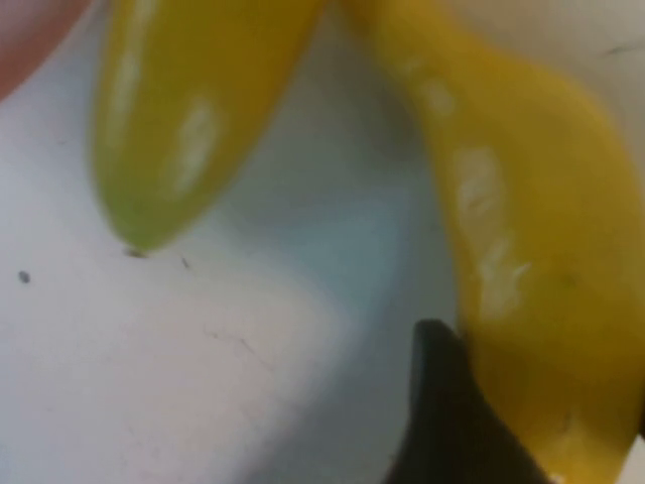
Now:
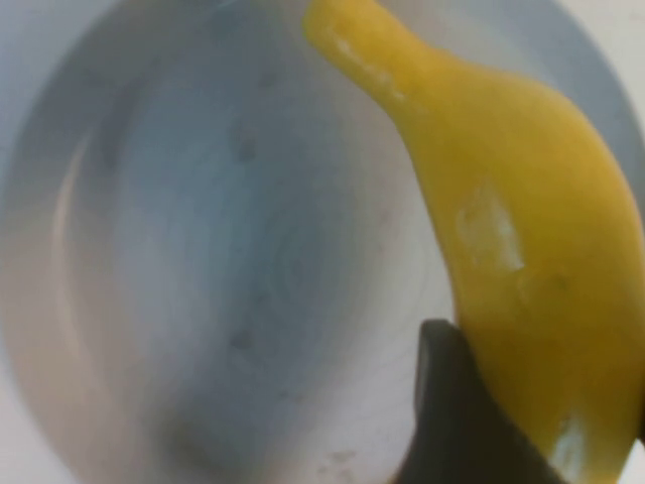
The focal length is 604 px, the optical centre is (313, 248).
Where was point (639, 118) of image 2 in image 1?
out of view
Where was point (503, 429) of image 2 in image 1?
on the gripper
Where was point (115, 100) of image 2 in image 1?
out of view
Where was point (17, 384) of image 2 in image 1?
out of view
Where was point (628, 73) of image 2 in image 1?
out of view
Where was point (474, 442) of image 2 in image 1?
on the gripper
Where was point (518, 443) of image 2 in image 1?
on the gripper
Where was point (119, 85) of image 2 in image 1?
out of view
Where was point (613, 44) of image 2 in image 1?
out of view
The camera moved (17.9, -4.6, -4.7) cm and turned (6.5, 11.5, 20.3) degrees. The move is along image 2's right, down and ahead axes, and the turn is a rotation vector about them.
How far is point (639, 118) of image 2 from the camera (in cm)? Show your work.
Same point in image 1: out of view, so can't triangulate
Depth by eye: about 21.5 cm
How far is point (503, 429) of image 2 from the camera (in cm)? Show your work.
Same point in image 1: it moves with the camera, so can't triangulate
Depth by eye: about 7.8 cm
